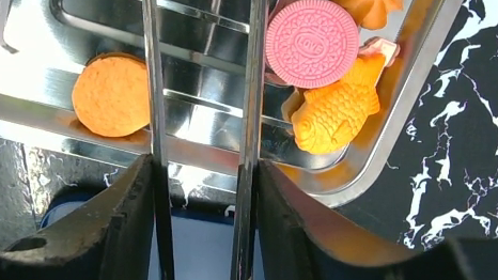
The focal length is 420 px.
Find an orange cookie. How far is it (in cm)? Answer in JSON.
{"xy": [111, 97], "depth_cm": 20.9}
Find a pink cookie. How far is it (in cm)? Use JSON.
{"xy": [312, 35], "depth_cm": 20.6}
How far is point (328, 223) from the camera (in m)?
0.087
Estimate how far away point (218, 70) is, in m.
0.221
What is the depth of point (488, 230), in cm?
27.8
